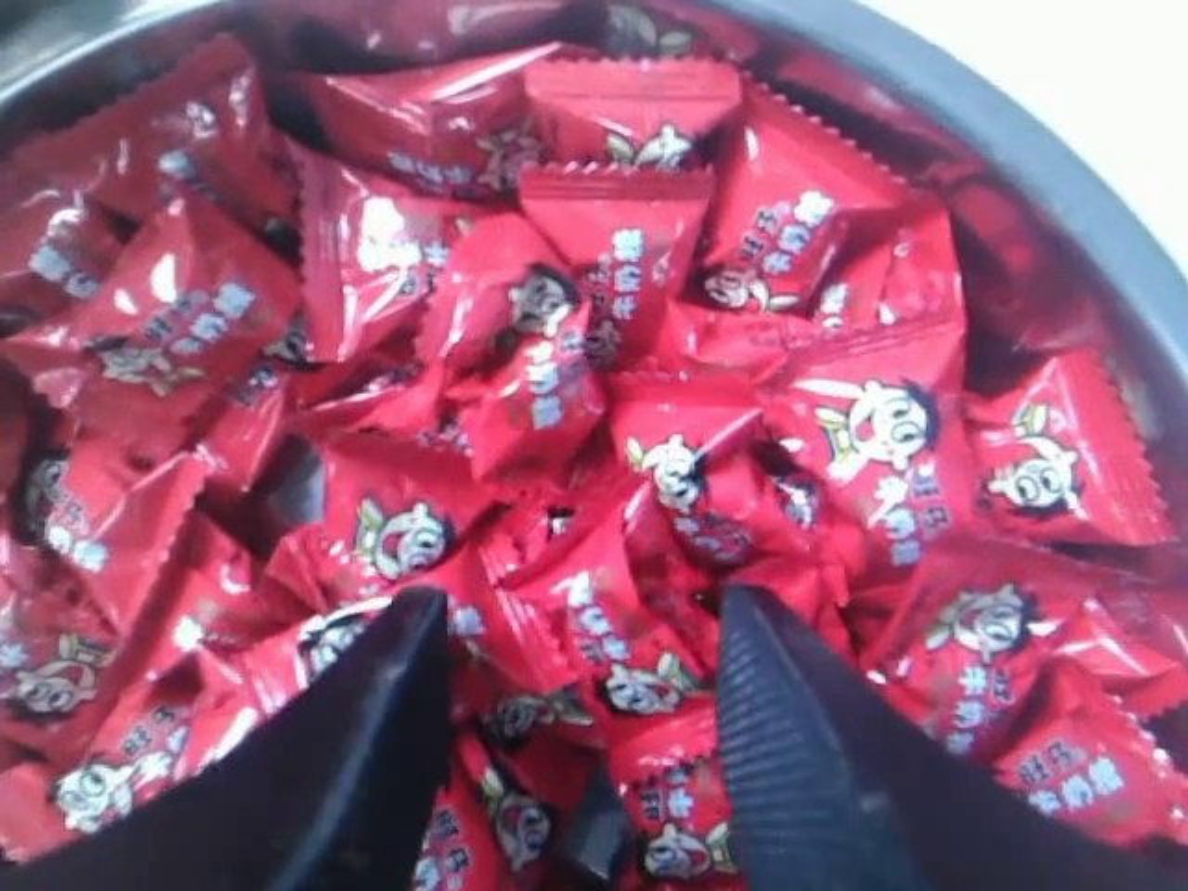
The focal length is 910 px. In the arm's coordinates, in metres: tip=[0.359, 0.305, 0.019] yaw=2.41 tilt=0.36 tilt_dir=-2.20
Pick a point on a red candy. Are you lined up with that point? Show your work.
Red candy: pixel (1062, 459)
Going straight down, the gripper lands at: (587, 636)
Offset right in the image ≈ 0.069 m
Offset up in the image ≈ 0.026 m
Image right, in the arm's axes = (cos(yaw), sin(yaw)) = (cos(2.41), sin(2.41)) = (-0.744, 0.668)
Image up, in the arm's axes = (-sin(yaw), cos(yaw)) = (-0.668, -0.744)
Move = offset right * image right + offset up * image up = 0.069 * (-0.744, 0.668) + 0.026 * (-0.668, -0.744) = (-0.069, 0.027) m
Goal = tip + move = (0.359, 0.305) + (-0.069, 0.027) = (0.290, 0.332) m
Length of the move = sqrt((-0.069)^2 + 0.027^2) = 0.074 m
Lined up (within 0.02 m)? 0.074 >= 0.02, so no
